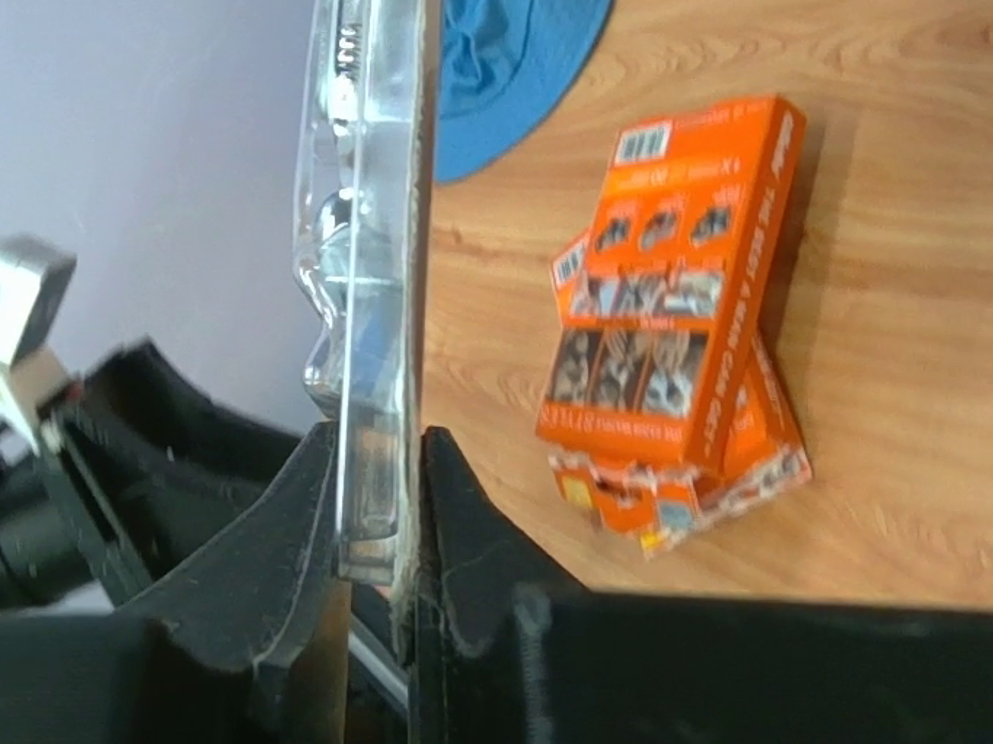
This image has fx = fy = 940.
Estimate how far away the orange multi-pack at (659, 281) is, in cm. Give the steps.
True span: about 17.3 cm
Opposite edges: (619, 457), (699, 114)
Apparent span = sqrt((699 - 619)^2 + (457 - 114)^2) = 352 px
Distance = focal length * true span / apparent span = 940 * 17.3 / 352 = 46.2 cm
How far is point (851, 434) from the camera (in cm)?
39.2
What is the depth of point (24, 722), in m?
0.032
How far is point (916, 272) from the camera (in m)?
0.390
